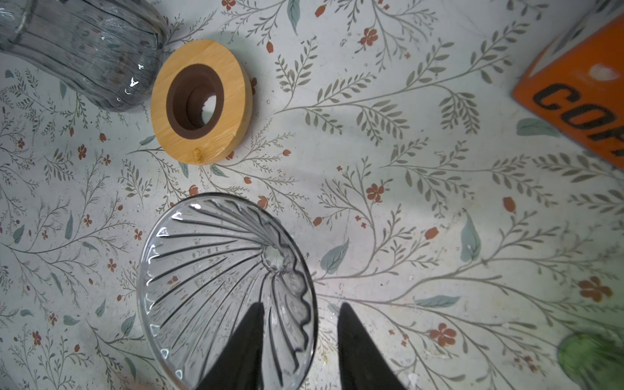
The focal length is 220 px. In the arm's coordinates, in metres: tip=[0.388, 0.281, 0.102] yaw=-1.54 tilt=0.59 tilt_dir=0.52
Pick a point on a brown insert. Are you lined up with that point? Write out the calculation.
Brown insert: at (196, 84)
Spot straight below the gripper: (331, 260)
Offset right in the picture ~ -0.117 m
Offset up in the picture ~ 0.145 m
Picture right, in the arm's axes = (cos(yaw), sin(yaw)) = (cos(-1.54), sin(-1.54)) = (0.031, -1.000)
Picture up, in the arm's axes = (-sin(yaw), cos(yaw)) = (1.000, 0.031)
Move = offset right * picture right + offset up * picture up = -0.117 * (0.031, -1.000) + 0.145 * (1.000, 0.031) = (0.141, 0.121) m
Target = tip + move = (0.388, 0.281) + (0.141, 0.121) = (0.529, 0.402) m
Distance to move = sqrt(0.141**2 + 0.121**2) = 0.186 m
Lined up (within 0.02 m)? 0.186 >= 0.02, so no
